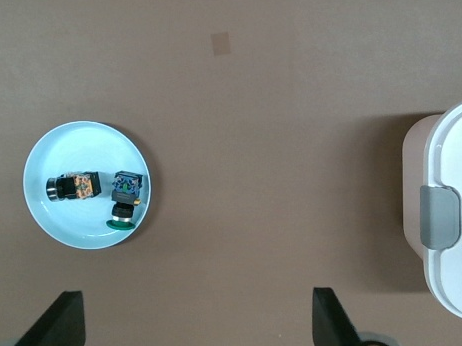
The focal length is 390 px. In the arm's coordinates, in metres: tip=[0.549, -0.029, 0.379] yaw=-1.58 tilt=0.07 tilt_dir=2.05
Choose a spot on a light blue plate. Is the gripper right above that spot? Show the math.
Light blue plate: at (80, 146)
Where the gripper would land: (235, 160)
Offset right in the picture ≈ -0.223 m
Offset up in the picture ≈ 0.024 m
Picture right, in the arm's axes = (cos(yaw), sin(yaw)) = (cos(-1.58), sin(-1.58)) = (-0.009, -1.000)
Picture up, in the arm's axes = (-sin(yaw), cos(yaw)) = (1.000, -0.009)
Move = offset right × picture right + offset up × picture up = -0.223 × (-0.009, -1.000) + 0.024 × (1.000, -0.009) = (0.026, 0.223) m
Target = tip + move = (0.549, -0.029) + (0.026, 0.223) = (0.575, 0.194) m
Distance to move = √(0.026² + 0.223²) = 0.225 m
Lined up (within 0.02 m)? 0.225 ≥ 0.02, so no
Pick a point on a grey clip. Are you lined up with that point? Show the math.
Grey clip: at (438, 201)
Where the gripper would land: (235, 160)
Offset right in the picture ≈ 0.207 m
Offset up in the picture ≈ -0.020 m
Picture right, in the arm's axes = (cos(yaw), sin(yaw)) = (cos(-1.58), sin(-1.58)) = (-0.009, -1.000)
Picture up, in the arm's axes = (-sin(yaw), cos(yaw)) = (1.000, -0.009)
Move = offset right × picture right + offset up × picture up = 0.207 × (-0.009, -1.000) + (-0.020) × (1.000, -0.009) = (-0.022, -0.207) m
Target = tip + move = (0.549, -0.029) + (-0.022, -0.207) = (0.527, -0.236) m
Distance to move = √((-0.022)² + (-0.207)²) = 0.208 m
Lined up (within 0.02 m)? 0.208 ≥ 0.02, so no
